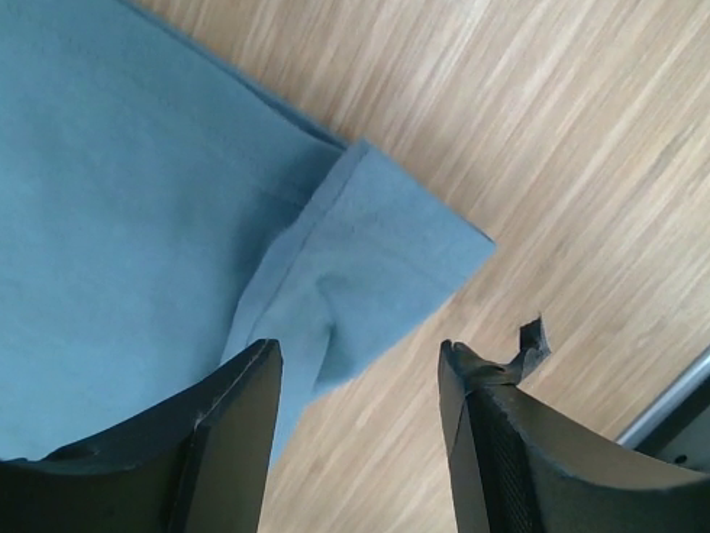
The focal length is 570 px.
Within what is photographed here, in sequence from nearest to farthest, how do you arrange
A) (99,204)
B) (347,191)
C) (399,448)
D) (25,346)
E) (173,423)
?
(173,423), (347,191), (99,204), (25,346), (399,448)

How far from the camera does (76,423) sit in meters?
0.23

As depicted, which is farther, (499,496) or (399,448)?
(399,448)

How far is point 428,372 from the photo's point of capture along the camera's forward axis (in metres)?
0.23

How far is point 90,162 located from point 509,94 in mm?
132

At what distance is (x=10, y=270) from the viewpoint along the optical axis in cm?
19.5

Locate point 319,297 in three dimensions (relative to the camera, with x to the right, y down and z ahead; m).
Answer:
(-0.012, 0.011, 0.192)

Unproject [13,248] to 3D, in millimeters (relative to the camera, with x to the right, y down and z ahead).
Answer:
(-114, -6, 192)

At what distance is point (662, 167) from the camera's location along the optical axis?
19.5 cm

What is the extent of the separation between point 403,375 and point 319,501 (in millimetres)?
87

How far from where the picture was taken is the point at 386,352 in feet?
0.75

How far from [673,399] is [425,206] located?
0.561 ft

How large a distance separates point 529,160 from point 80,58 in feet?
0.46

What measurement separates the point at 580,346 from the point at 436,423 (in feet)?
0.23

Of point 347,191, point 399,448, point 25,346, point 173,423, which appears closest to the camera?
point 173,423

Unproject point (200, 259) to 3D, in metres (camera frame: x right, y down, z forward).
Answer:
(-0.054, -0.002, 0.199)

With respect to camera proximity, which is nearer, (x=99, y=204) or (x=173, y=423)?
(x=173, y=423)

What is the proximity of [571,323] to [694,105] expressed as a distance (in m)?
0.09

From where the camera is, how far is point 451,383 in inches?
5.32

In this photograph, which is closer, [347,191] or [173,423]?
[173,423]

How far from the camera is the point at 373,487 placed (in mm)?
270

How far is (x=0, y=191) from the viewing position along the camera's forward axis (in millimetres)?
181

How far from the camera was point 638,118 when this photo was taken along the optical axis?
0.608 ft
